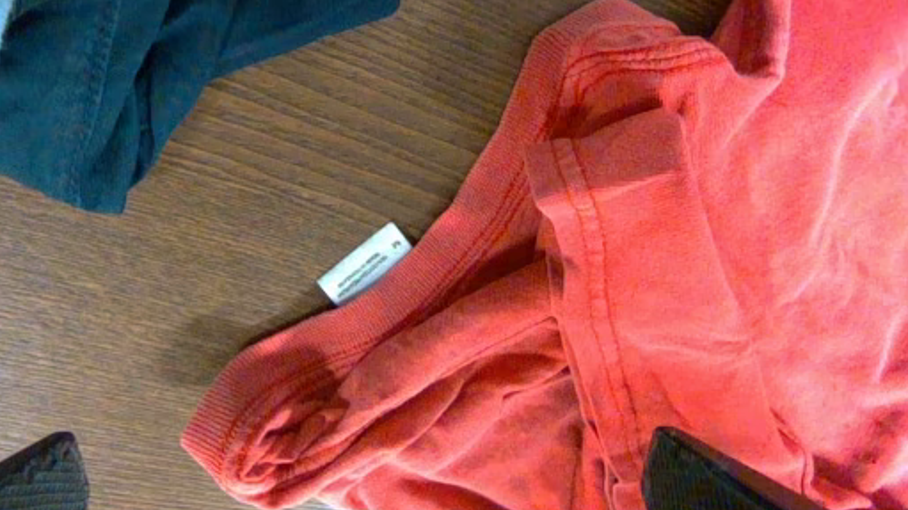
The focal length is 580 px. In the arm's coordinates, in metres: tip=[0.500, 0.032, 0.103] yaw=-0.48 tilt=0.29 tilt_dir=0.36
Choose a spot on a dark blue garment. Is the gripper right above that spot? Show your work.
Dark blue garment: pixel (192, 6)
Going straight down, the gripper lands at: (307, 279)
Gap right in the picture ~ -0.031 m
Gap up in the picture ~ 0.081 m
Picture right, in the arm's axes = (cos(yaw), sin(yaw)) = (cos(-0.48), sin(-0.48)) = (0.887, -0.462)
Picture up, in the arm's axes = (-sin(yaw), cos(yaw)) = (0.462, 0.887)
Move = gap right * picture right + gap up * picture up = -0.031 * (0.887, -0.462) + 0.081 * (0.462, 0.887) = (0.010, 0.086) m
Target = tip + move = (0.500, 0.032) + (0.010, 0.086) = (0.510, 0.118) m
Distance to move = sqrt(0.010**2 + 0.086**2) = 0.087 m
Lined up (within 0.02 m)? 0.087 >= 0.02, so no
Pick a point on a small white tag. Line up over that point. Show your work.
Small white tag: pixel (386, 247)
Going straight down, the gripper lands at: (307, 279)
Gap right in the picture ~ 0.028 m
Gap up in the picture ~ 0.010 m
Picture right, in the arm's axes = (cos(yaw), sin(yaw)) = (cos(-0.48), sin(-0.48)) = (0.887, -0.462)
Picture up, in the arm's axes = (-sin(yaw), cos(yaw)) = (0.462, 0.887)
Move = gap right * picture right + gap up * picture up = 0.028 * (0.887, -0.462) + 0.010 * (0.462, 0.887) = (0.029, -0.004) m
Target = tip + move = (0.500, 0.032) + (0.029, -0.004) = (0.529, 0.028) m
Distance to move = sqrt(0.029**2 + (-0.004)**2) = 0.029 m
Lined up already (within 0.02 m)? 0.029 >= 0.02, so no
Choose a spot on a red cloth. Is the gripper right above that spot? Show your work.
Red cloth: pixel (670, 270)
Going straight down, the gripper lands at: (307, 279)
Gap right in the picture ~ 0.104 m
Gap up in the picture ~ 0.011 m
Picture right, in the arm's axes = (cos(yaw), sin(yaw)) = (cos(-0.48), sin(-0.48)) = (0.887, -0.462)
Picture up, in the arm's axes = (-sin(yaw), cos(yaw)) = (0.462, 0.887)
Move = gap right * picture right + gap up * picture up = 0.104 * (0.887, -0.462) + 0.011 * (0.462, 0.887) = (0.097, -0.038) m
Target = tip + move = (0.500, 0.032) + (0.097, -0.038) = (0.597, -0.006) m
Distance to move = sqrt(0.097**2 + (-0.038)**2) = 0.104 m
Lined up (within 0.02 m)? 0.104 >= 0.02, so no
